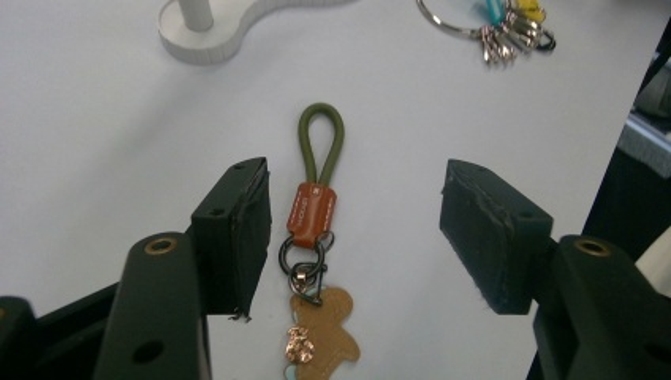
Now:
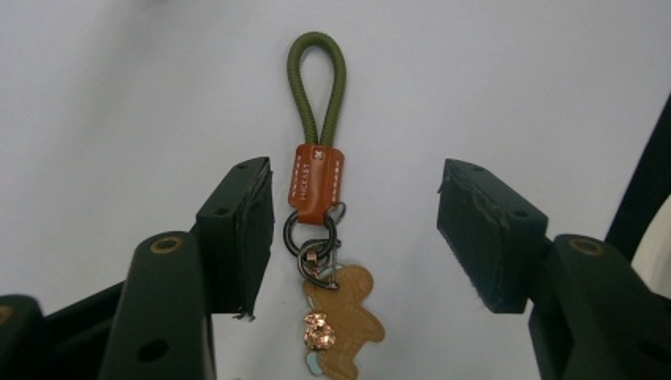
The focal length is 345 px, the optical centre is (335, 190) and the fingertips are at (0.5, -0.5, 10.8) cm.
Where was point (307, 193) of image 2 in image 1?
[304, 221]
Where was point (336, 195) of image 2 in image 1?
[327, 225]
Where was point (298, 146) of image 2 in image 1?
[300, 184]
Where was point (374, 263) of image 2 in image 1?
[355, 288]
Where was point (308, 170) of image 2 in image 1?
[306, 203]
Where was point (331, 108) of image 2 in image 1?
[330, 157]
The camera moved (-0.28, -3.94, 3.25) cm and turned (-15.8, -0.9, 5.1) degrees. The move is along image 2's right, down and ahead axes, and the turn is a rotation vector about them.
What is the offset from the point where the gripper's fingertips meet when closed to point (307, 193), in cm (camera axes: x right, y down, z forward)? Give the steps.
In image 1: (304, 221)
Lens distortion: small
Without the rotation = (304, 221) rotated by (15.8, 0.9, -5.1) degrees = (308, 128)
Shift in y = 128 − 193 = -65 px
Pixels from centre = 128 − 190 = -62 px
Depth = (focal length × move down − pixels from centre × move ahead) / shift = (345 × (-3.94) − (-62) × 3.25) / (-65) = (-1359.3 − (-201.5)) / (-65) = -1157.8 / (-65) = 17.8 cm
Right of the camera = (x − centre x) × depth / focal length = (307 − 335) × 17.8 / 345 = -1.4 cm
Down from the camera = (y − centre y) × depth / focal length = (193 − 190) × 17.8 / 345 = 0.2 cm
From the fingertips = (right, down, depth) − fingertips = (-1.4, 0.2, 17.8) − (0.5, -0.5, 10.8) = (-1.9, 0.7, 7.0) cm
Between the fingers? no
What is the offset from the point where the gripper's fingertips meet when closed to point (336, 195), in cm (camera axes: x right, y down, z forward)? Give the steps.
In image 1: (327, 225)
Lens distortion: small
Without the rotation = (327, 225) rotated by (15.8, 0.9, -5.1) degrees = (331, 130)
Shift in y = 130 − 195 = -65 px
Pixels from centre = 130 − 190 = -60 px
Depth = (focal length × move down − pixels from centre × move ahead) / shift = (345 × (-3.94) − (-60) × 3.25) / (-65) = (-1359.3 − (-195)) / (-65) = -1164.3 / (-65) = 17.9 cm
Right of the camera = (x − centre x) × depth / focal length = (336 − 335) × 17.9 / 345 = 0.1 cm
Down from the camera = (y − centre y) × depth / focal length = (195 − 190) × 17.9 / 345 = 0.3 cm
From the fingertips = (right, down, depth) − fingertips = (0.1, 0.3, 17.9) − (0.5, -0.5, 10.8) = (-0.4, 0.8, 7.1) cm
Between the fingers? no
